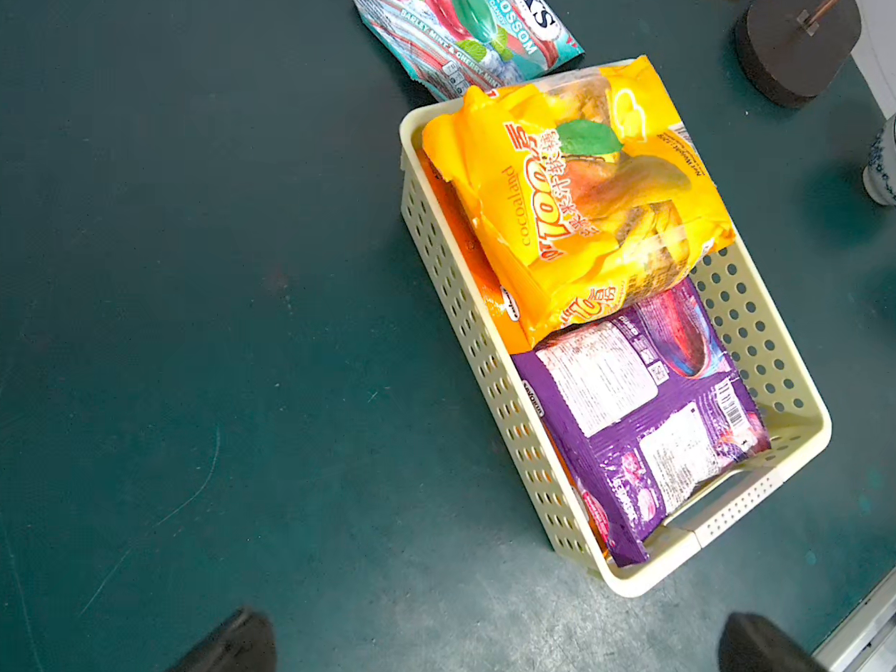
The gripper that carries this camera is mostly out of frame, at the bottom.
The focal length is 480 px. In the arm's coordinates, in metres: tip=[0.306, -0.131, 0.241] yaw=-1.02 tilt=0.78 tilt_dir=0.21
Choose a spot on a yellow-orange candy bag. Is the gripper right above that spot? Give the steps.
Yellow-orange candy bag: at (574, 170)
Where the gripper would land: (385, 546)
Offset right in the picture ≈ 0.083 m
Offset up in the picture ≈ 0.197 m
Picture right, in the arm's axes = (cos(yaw), sin(yaw)) = (cos(-1.02), sin(-1.02)) = (0.523, -0.852)
Picture up, in the arm's axes = (-sin(yaw), cos(yaw)) = (0.852, 0.523)
Move = offset right · picture right + offset up · picture up = 0.083 · (0.523, -0.852) + 0.197 · (0.852, 0.523) = (0.211, 0.032) m
New position = tip + move = (0.306, -0.131) + (0.211, 0.032) = (0.517, -0.099) m
Distance to move = √(0.211² + 0.032²) = 0.213 m
Lined up (within 0.02 m)? 0.213 ≥ 0.02, so no
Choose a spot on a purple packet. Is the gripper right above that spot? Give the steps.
Purple packet: at (636, 387)
Where the gripper would land: (385, 546)
Offset right in the picture ≈ 0.141 m
Offset up in the picture ≈ 0.090 m
Picture right, in the arm's axes = (cos(yaw), sin(yaw)) = (cos(-1.02), sin(-1.02)) = (0.523, -0.852)
Picture up, in the arm's axes = (-sin(yaw), cos(yaw)) = (0.852, 0.523)
Move = offset right · picture right + offset up · picture up = 0.141 · (0.523, -0.852) + 0.090 · (0.852, 0.523) = (0.150, -0.073) m
New position = tip + move = (0.306, -0.131) + (0.150, -0.073) = (0.456, -0.204) m
Distance to move = √(0.150² + (-0.073)²) = 0.167 m
Lined up (within 0.02 m)? 0.167 ≥ 0.02, so no
